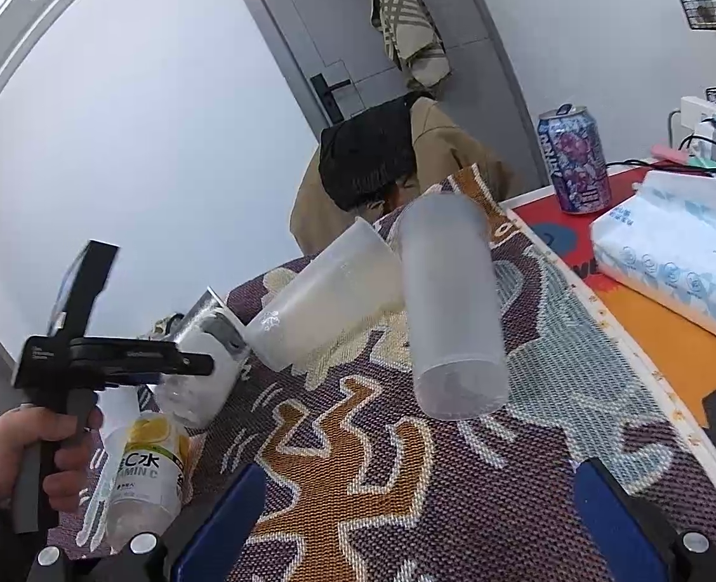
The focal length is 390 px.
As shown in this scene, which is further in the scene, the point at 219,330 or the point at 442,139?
the point at 442,139

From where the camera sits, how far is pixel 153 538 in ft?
0.219

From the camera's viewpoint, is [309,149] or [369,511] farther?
[309,149]

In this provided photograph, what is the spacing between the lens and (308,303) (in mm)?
376

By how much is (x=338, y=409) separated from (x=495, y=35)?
1.740 metres

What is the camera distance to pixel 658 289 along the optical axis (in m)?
0.207

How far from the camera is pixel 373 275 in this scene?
0.367m

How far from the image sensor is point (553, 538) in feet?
0.437

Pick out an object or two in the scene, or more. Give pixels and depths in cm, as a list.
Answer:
- mat (392, 525): 18.2 cm
- tissue pack (690, 258): 17.3 cm

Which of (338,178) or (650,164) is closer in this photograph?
(650,164)

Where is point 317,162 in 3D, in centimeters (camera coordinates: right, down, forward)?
(-11.7, -35.2, 102.8)

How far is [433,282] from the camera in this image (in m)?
0.263

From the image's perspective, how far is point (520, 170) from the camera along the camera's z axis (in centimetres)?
165.6

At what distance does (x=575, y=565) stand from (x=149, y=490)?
28.7cm

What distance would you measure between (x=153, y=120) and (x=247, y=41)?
1.800ft

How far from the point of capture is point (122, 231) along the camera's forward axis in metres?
1.750

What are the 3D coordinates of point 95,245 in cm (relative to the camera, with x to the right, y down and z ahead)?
(-20.6, -4.3, 25.3)

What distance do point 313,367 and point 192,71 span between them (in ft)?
5.541
